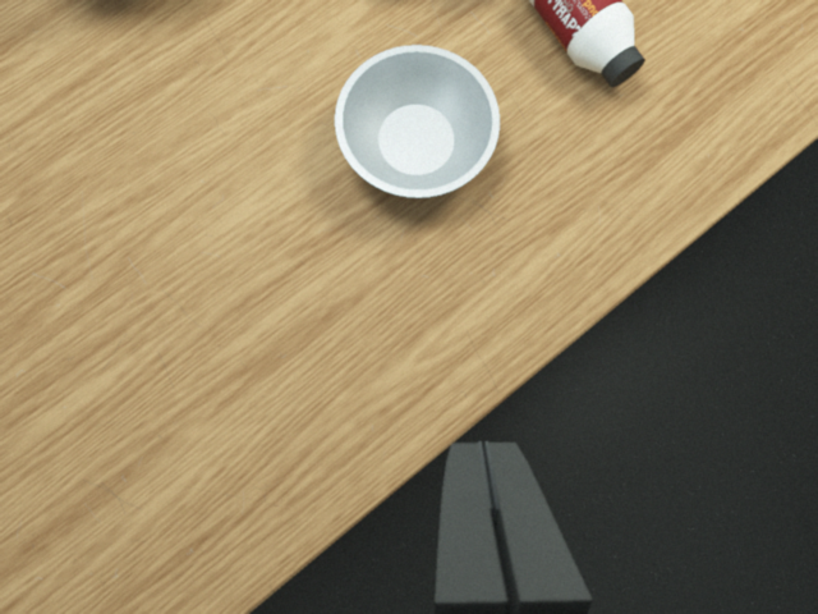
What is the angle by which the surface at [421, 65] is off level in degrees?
Around 58 deg.
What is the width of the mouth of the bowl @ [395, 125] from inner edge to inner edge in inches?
Around 4 inches.
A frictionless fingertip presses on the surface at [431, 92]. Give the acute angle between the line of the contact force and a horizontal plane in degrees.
Around 51 deg.
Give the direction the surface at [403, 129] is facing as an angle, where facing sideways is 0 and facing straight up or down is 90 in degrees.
Around 90 deg.
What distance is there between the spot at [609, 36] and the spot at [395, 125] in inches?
Around 7 inches.
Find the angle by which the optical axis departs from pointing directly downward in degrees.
Around 10 deg.
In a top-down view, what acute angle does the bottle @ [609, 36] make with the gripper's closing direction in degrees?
Around 60 deg.
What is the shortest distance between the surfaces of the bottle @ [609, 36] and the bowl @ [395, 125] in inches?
Around 3 inches.
